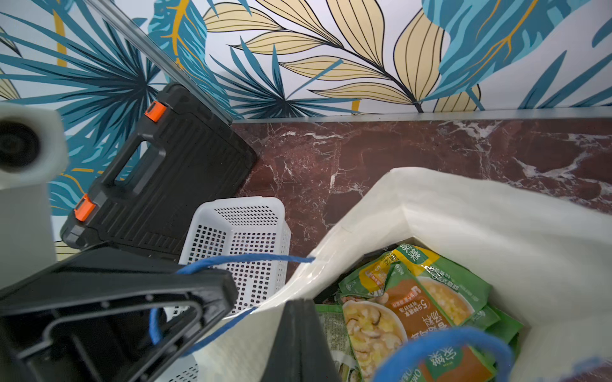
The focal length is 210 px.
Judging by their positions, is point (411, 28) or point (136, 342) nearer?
point (136, 342)

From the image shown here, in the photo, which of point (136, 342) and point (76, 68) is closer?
point (136, 342)

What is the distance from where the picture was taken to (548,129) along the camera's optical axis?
0.368m

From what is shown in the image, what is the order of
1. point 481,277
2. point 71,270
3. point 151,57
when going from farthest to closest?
point 151,57 > point 481,277 > point 71,270

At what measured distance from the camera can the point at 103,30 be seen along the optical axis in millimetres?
532

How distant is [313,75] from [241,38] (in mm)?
181

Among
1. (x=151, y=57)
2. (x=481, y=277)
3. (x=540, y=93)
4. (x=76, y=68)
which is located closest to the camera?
(x=481, y=277)

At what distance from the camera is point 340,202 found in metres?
0.489

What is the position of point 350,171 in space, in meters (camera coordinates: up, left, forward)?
(0.038, -0.117, 0.508)

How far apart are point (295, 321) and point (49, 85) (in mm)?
723

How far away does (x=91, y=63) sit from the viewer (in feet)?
1.719

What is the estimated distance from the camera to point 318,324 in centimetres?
7.6

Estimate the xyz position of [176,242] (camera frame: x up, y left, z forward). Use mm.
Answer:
(-131, 321, 557)

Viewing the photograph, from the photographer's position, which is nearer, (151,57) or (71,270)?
(71,270)

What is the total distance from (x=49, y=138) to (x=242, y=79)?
57.9 cm

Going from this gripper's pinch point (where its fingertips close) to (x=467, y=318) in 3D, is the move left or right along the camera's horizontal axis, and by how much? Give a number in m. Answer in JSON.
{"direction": "right", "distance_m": 0.194}

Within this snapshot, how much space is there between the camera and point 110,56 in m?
0.550

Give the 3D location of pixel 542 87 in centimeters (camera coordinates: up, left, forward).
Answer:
(16.2, -41.9, 37.1)

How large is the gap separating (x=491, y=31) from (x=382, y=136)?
0.232m

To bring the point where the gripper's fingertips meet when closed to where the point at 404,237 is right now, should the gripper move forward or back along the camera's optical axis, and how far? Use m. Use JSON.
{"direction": "forward", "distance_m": 0.197}

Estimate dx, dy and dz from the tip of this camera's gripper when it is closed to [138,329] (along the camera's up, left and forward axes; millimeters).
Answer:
(-18, 85, 17)

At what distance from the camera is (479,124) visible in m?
0.420

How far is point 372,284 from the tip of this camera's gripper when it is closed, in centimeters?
23.6

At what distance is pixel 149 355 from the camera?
0.317 feet

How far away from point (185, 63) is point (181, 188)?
0.372 metres

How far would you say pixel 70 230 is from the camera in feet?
1.336

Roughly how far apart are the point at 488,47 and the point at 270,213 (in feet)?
1.559
